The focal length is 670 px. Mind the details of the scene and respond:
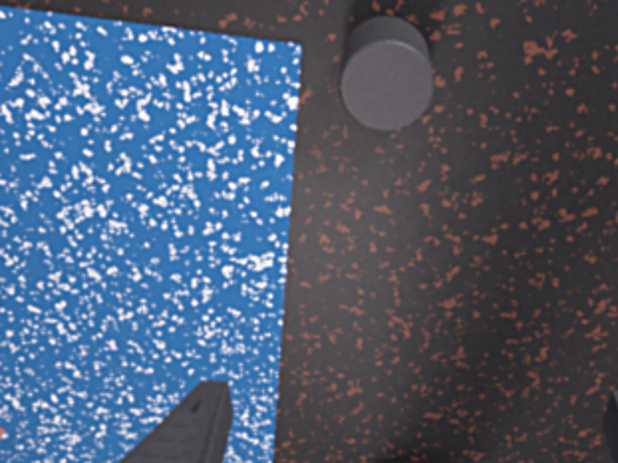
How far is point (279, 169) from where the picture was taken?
0.34 meters

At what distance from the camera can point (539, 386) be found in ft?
1.35

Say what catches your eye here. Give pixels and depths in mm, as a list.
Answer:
- cylinder (386, 74): 272 mm

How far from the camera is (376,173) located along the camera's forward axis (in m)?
0.34

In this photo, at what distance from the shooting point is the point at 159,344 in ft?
1.35

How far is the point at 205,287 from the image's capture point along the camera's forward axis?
38.2 cm

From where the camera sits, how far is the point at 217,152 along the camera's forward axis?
333 mm

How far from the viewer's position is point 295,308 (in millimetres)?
389
